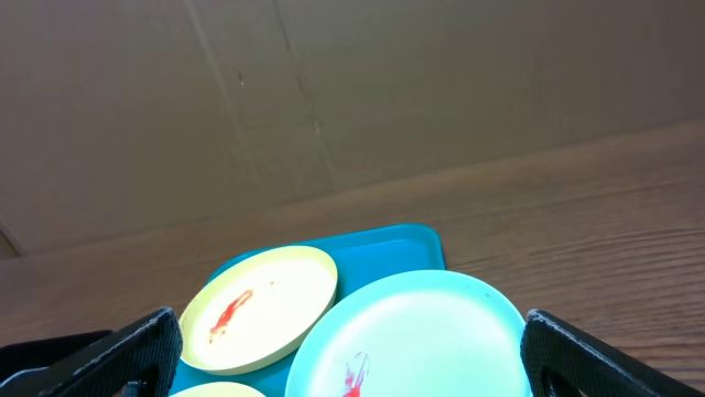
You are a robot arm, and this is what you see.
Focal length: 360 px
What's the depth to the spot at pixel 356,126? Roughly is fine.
61 centimeters.

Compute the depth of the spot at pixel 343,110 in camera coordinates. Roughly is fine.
60 centimeters.

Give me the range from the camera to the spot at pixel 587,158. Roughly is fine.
52 centimeters.

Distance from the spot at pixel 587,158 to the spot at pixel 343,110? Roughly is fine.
38 centimeters.

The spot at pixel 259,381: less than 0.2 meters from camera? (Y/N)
N.

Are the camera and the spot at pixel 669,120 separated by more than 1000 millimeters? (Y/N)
N.

